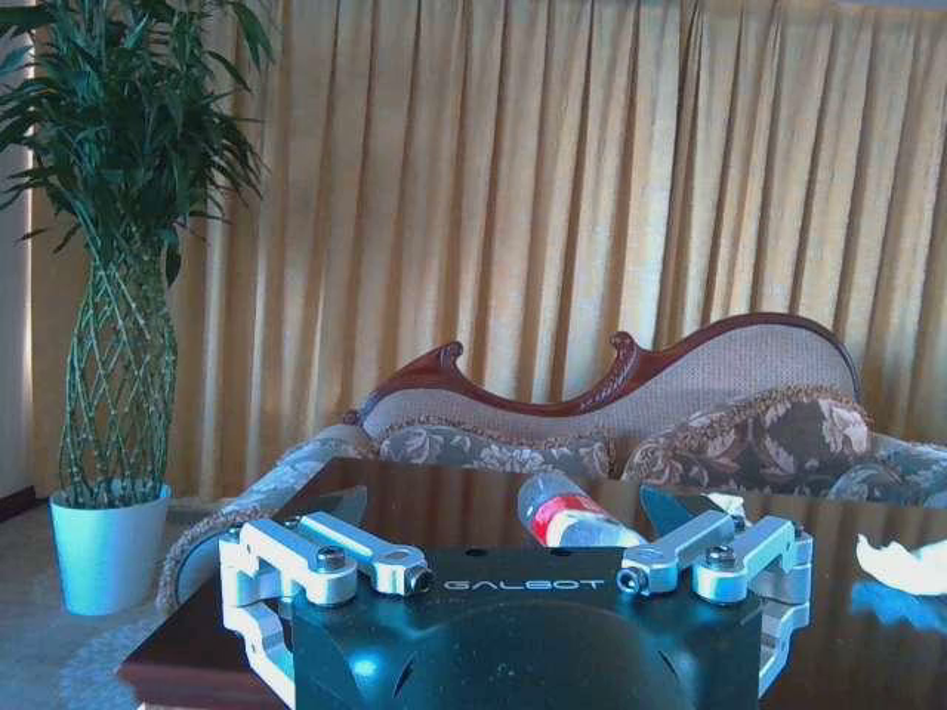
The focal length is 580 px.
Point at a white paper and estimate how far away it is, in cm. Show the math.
Position in the image: (906, 562)
Opposite edges: (900, 590), (902, 544)
Apparent size = sqrt((902 - 900)^2 + (590 - 544)^2) = 46 px
Physical size: about 3.9 cm
Distance from the camera = focal length * physical size / apparent size = 580 * 3.9 / 46 = 49.2 cm
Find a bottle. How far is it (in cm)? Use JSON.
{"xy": [570, 518], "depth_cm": 47.5}
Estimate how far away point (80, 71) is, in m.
1.57
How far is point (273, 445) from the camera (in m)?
2.51
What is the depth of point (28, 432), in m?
2.46
